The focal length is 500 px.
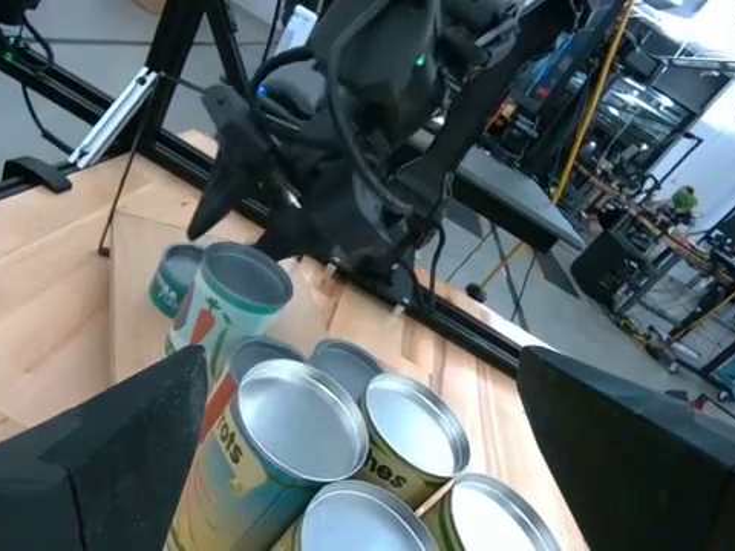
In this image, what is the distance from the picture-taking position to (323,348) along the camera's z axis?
0.342 meters

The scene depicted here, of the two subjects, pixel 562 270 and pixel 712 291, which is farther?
pixel 562 270

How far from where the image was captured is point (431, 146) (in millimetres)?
602

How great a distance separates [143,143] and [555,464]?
2.106 feet

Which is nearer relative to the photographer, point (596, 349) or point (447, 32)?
point (447, 32)

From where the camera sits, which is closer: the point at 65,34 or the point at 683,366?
the point at 65,34

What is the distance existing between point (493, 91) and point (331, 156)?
309 mm

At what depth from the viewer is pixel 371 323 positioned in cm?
61.3

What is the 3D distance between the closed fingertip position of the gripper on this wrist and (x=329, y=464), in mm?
120

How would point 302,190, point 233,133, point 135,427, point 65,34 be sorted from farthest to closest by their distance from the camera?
point 65,34
point 302,190
point 233,133
point 135,427

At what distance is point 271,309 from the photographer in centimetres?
31.1

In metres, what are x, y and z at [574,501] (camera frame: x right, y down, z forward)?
(0.038, 0.042, 0.096)

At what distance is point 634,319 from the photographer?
13.314ft

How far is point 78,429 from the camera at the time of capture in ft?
0.208

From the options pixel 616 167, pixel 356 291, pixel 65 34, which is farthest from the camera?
pixel 616 167

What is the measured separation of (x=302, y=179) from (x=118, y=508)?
0.991 feet

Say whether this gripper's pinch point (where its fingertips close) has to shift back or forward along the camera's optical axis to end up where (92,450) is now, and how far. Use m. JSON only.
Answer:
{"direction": "back", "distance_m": 0.051}

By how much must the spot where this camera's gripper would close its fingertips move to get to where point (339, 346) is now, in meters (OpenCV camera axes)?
(-0.022, 0.032, 0.246)

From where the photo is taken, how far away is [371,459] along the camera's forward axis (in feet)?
0.792

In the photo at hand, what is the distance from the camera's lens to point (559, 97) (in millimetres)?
1183

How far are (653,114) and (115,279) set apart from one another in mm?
4806

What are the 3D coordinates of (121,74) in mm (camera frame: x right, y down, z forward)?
(-1372, -1124, 2659)

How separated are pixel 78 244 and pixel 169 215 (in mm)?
130

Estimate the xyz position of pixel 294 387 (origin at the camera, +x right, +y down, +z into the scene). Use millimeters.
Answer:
(-35, 54, 236)

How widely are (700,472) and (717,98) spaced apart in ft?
16.761

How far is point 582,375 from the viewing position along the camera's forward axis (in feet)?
0.308

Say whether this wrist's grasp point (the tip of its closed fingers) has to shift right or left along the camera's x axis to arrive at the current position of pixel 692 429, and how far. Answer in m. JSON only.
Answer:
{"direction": "right", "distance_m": 0.045}
